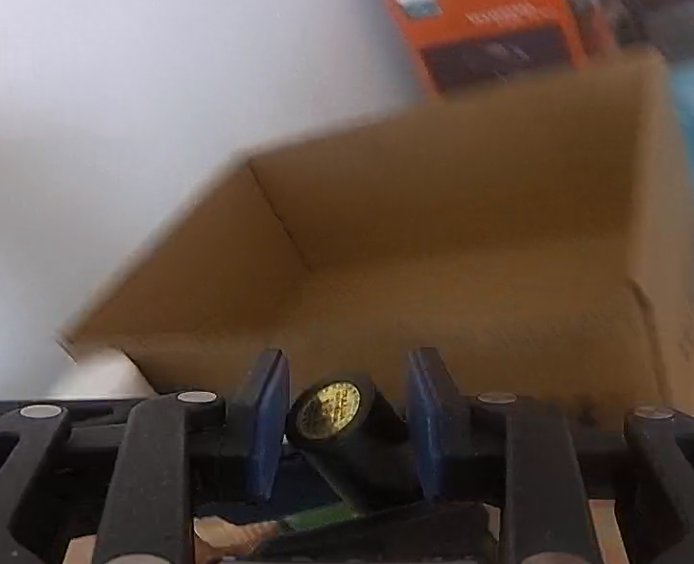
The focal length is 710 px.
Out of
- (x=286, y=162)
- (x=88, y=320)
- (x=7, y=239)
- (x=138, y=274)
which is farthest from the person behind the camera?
(x=7, y=239)

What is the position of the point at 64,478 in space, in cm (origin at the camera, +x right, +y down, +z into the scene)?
(-3.6, 2.6, 8.5)

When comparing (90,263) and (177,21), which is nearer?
(90,263)

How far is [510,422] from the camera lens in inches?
3.61

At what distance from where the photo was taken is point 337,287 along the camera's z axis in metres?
0.520

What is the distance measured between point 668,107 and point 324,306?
0.269 metres

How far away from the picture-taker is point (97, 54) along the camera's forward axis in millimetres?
1033

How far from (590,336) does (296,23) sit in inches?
51.36

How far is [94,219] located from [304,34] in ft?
2.078

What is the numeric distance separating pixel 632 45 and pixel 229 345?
1534 mm

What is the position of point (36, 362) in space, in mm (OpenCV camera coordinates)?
(-438, 123, 952)

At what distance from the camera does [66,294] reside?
99.4cm

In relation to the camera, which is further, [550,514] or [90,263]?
[90,263]

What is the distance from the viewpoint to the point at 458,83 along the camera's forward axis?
1.544m

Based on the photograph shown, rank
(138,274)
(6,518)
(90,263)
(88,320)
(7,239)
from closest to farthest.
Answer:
(6,518) < (88,320) < (138,274) < (7,239) < (90,263)

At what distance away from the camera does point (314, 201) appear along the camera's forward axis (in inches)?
20.16

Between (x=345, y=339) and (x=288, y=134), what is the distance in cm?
114.2

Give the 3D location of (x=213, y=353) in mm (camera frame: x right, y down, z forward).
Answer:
(-58, 31, 308)

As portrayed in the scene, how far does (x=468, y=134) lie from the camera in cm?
43.0

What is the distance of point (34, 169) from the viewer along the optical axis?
3.129ft

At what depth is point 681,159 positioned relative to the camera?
362 mm

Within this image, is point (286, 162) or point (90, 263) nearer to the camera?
point (286, 162)

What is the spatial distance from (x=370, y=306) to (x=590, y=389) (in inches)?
10.17
